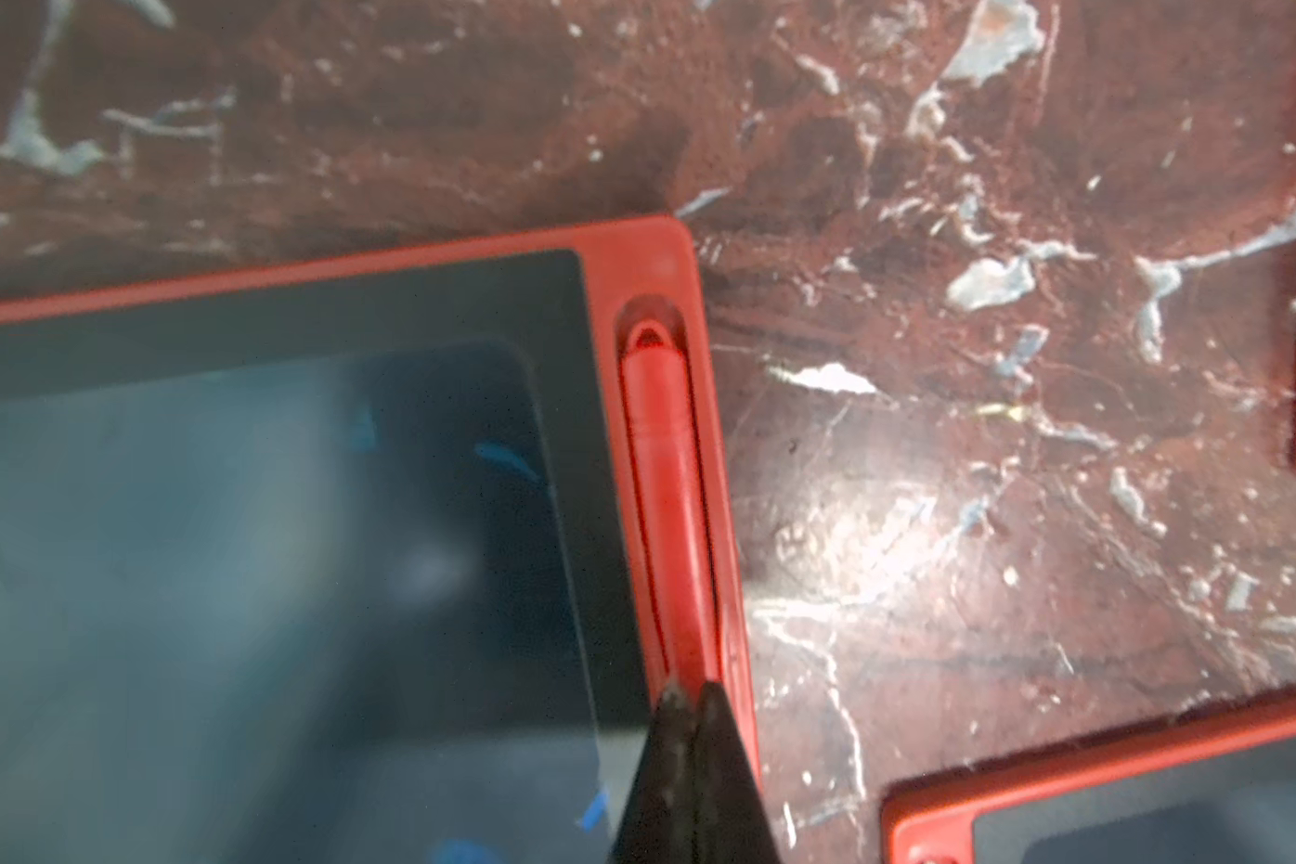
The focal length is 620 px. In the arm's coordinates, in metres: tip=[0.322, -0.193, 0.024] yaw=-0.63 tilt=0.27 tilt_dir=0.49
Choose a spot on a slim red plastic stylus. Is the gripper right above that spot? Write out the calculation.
Slim red plastic stylus: at (662, 493)
Spot straight below the gripper: (684, 670)
Offset right in the picture ≈ -0.004 m
Offset up in the picture ≈ 0.033 m
Picture right, in the arm's axes = (cos(yaw), sin(yaw)) = (cos(-0.63), sin(-0.63)) = (0.808, -0.589)
Picture up, in the arm's axes = (-sin(yaw), cos(yaw)) = (0.589, 0.808)
Move = offset right · picture right + offset up · picture up = -0.004 · (0.808, -0.589) + 0.033 · (0.589, 0.808) = (0.016, 0.029) m
Target = tip + move = (0.322, -0.193) + (0.016, 0.029) = (0.338, -0.164) m
Distance to move = √(0.016² + 0.029²) = 0.033 m
Lined up (within 0.02 m)? 0.033 ≥ 0.02, so no
